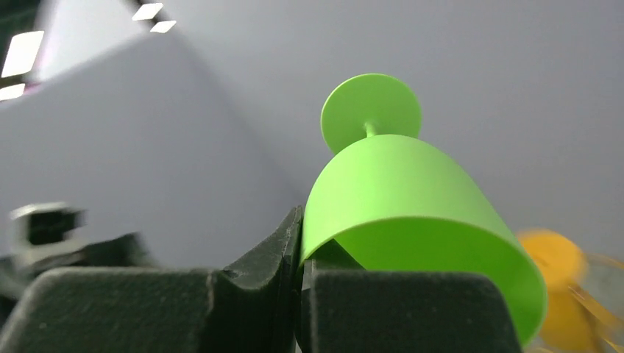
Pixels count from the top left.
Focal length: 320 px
The distance between the lens and point <399, 120> is 22.2 cm.
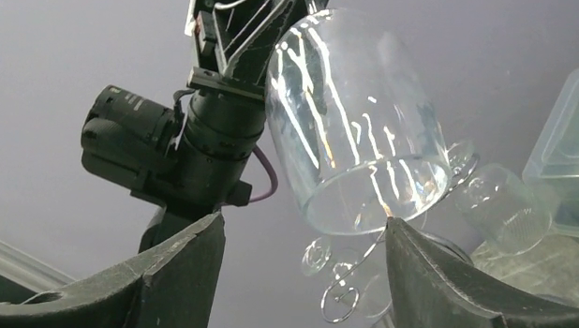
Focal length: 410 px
The distance between the lens and point <448, 288> is 8.0 cm.
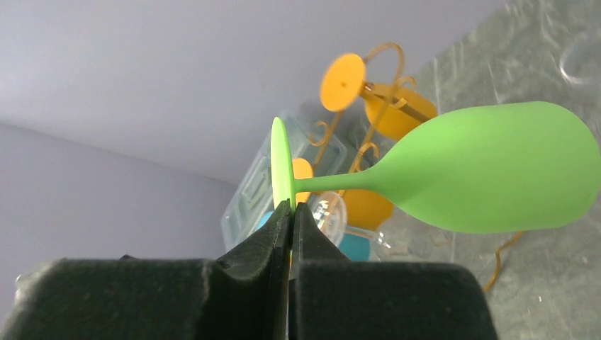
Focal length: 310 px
The distance between the lens and point <272, 77> is 75.8 cm.
